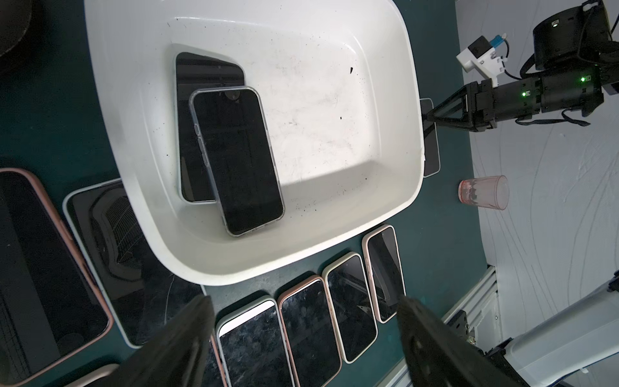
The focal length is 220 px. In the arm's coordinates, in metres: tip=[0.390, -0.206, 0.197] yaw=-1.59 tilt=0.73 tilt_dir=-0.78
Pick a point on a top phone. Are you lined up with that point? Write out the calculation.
Top phone: at (379, 243)
Going straight down, the gripper lands at: (232, 247)
Offset right in the image ≈ 0.251 m
Offset up in the image ≈ -0.029 m
Image right, in the arm's axes = (cos(yaw), sin(yaw)) = (cos(-1.59), sin(-1.59)) = (-0.019, -1.000)
Image up, in the arm's axes = (-sin(yaw), cos(yaw)) = (1.000, -0.019)
Move = offset right × image right + offset up × image up = 0.251 × (-0.019, -1.000) + (-0.029) × (1.000, -0.019) = (-0.034, -0.250) m
Target = tip + move = (0.390, -0.206) + (-0.034, -0.250) = (0.356, -0.456) m
Distance to move = √((-0.034)² + (-0.250)²) = 0.252 m
Lined up (within 0.02 m)? 0.252 ≥ 0.02, so no
